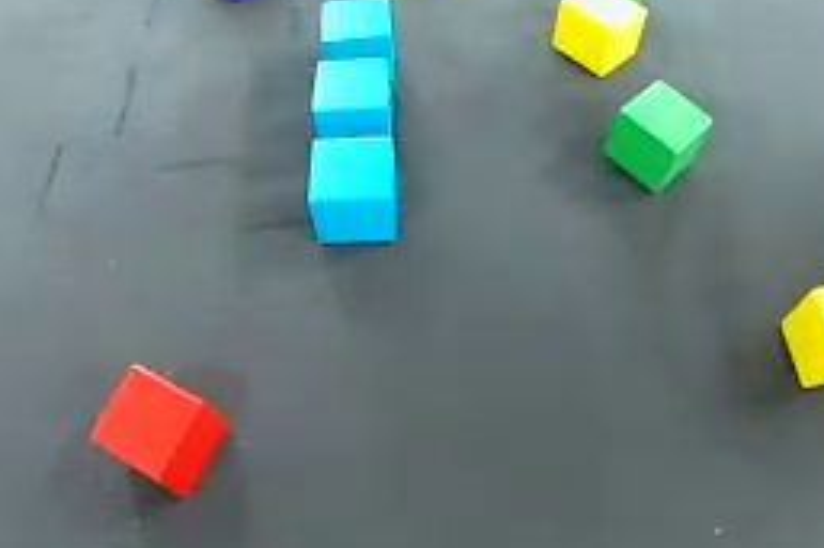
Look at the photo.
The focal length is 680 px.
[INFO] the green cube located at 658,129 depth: 246 mm.
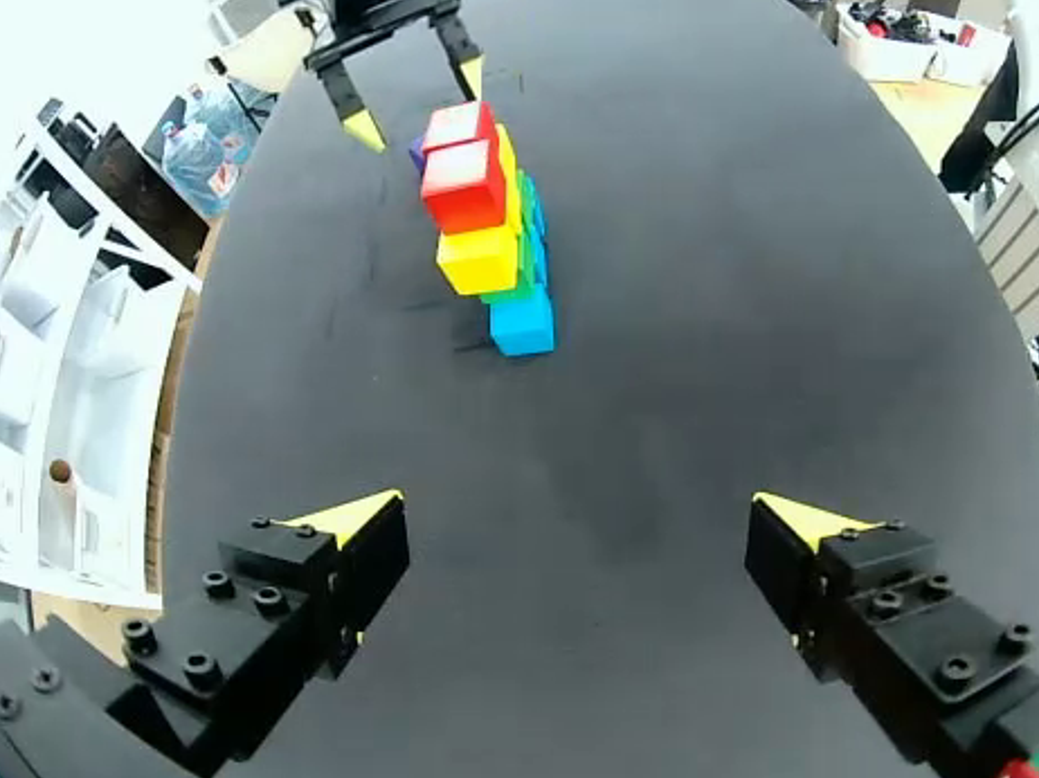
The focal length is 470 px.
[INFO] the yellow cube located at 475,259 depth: 208 mm.
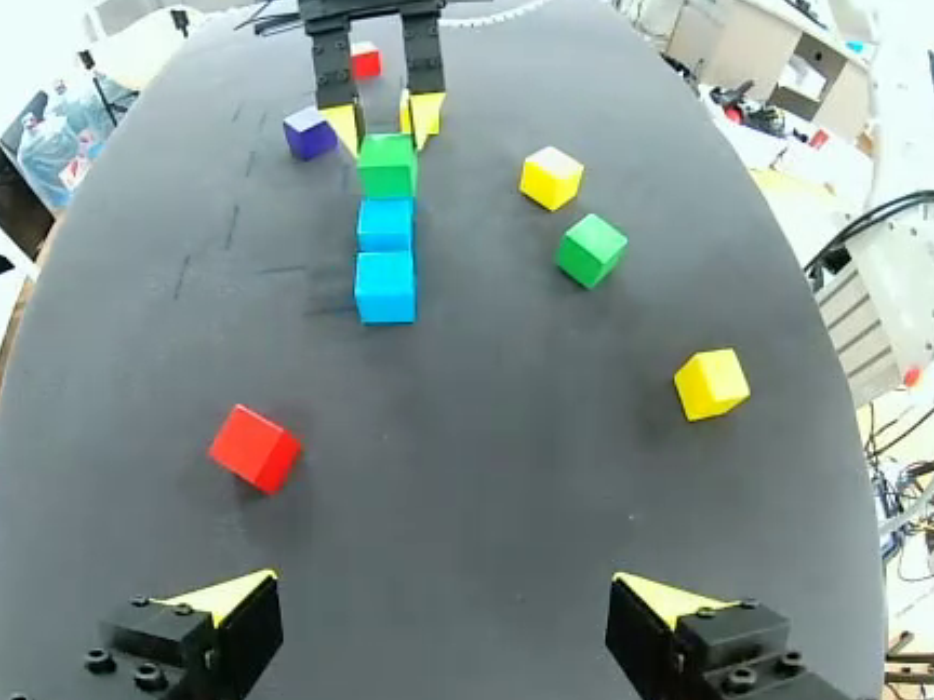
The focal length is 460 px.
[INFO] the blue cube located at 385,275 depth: 235 mm.
